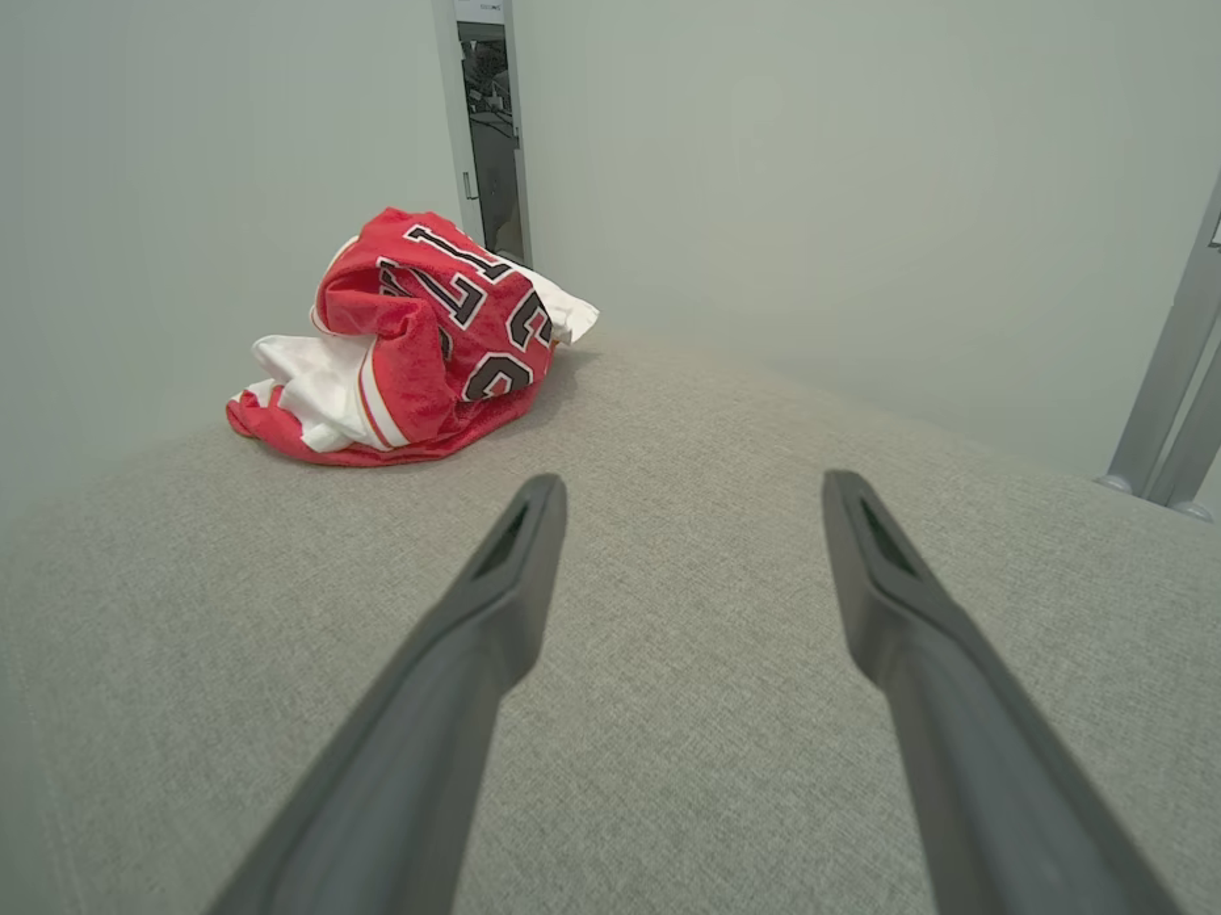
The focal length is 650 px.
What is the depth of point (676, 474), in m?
0.37
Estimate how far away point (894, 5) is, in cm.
63.3
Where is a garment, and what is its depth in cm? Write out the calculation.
Pixel: (439, 319)
Opposite edges: (327, 462), (486, 251)
Span in pixels = √((486 - 327)² + (462 - 251)²) = 264 px
True span ≈ 15.9 cm
Distance from the camera = focal length × true span / span in pixels = 650 × 15.9 / 264 = 39.1 cm
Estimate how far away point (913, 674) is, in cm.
7.3
